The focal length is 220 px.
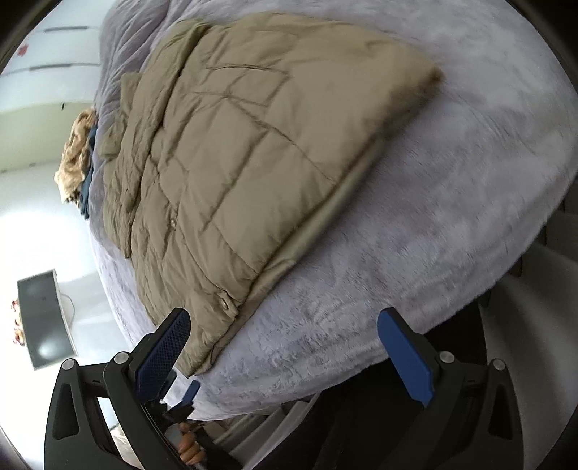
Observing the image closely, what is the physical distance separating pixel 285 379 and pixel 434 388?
0.642 feet

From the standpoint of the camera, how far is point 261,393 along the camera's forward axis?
9.82 inches

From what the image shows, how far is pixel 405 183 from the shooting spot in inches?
4.79

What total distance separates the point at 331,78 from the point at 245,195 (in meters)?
0.110

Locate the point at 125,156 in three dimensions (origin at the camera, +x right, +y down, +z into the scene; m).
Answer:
(-0.323, -0.183, 0.342)

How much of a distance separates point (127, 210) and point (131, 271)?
20.0cm

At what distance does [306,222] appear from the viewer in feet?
0.485

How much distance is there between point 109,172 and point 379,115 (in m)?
0.593

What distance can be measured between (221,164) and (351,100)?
12.4 centimetres

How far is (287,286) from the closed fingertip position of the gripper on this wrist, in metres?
0.054

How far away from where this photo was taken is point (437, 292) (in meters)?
0.120

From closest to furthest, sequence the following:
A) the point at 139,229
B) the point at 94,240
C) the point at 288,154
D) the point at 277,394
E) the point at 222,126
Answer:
the point at 288,154
the point at 222,126
the point at 277,394
the point at 139,229
the point at 94,240

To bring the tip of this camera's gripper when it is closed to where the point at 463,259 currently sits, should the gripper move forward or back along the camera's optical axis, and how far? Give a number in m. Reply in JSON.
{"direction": "back", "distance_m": 0.024}

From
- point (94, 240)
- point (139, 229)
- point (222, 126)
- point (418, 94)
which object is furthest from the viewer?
point (94, 240)

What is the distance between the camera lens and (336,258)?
0.509 ft

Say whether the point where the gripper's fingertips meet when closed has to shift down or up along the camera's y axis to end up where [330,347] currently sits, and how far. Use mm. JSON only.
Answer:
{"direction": "down", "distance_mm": 49}

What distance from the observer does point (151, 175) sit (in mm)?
309

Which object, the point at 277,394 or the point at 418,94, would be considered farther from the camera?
the point at 277,394

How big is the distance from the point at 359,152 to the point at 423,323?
0.124m

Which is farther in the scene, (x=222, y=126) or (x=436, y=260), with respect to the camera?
(x=222, y=126)

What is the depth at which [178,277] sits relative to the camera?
26.8 cm

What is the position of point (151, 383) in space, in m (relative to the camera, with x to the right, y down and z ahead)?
(-0.054, 0.055, 0.065)

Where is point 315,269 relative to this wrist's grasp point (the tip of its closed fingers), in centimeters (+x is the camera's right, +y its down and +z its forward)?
(2.2, -1.9, 3.6)

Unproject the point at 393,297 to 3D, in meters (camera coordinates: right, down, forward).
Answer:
(0.074, 0.035, 0.135)

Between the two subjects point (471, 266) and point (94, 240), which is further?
point (94, 240)

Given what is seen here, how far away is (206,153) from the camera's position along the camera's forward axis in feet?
0.658

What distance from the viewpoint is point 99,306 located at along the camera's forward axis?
47.12 inches
